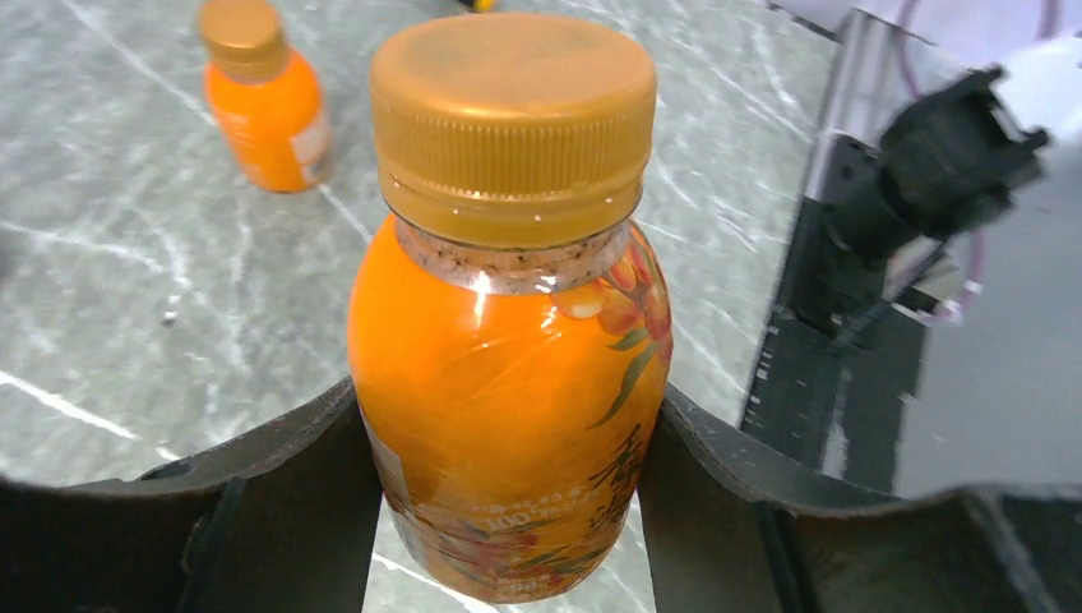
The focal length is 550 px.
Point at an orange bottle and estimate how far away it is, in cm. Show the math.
Location: (264, 95)
Opposite edges: (211, 110), (316, 75)
Size in pixels = √((316 - 211)² + (110 - 75)²) = 111 px
True size ≈ 6.1 cm
Depth = focal length × true size / size in pixels = 550 × 6.1 / 111 = 30.2 cm
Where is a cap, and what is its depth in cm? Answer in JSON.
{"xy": [516, 92], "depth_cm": 6.5}
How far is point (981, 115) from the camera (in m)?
0.322
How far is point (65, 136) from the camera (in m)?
0.364
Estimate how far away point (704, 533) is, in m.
0.081
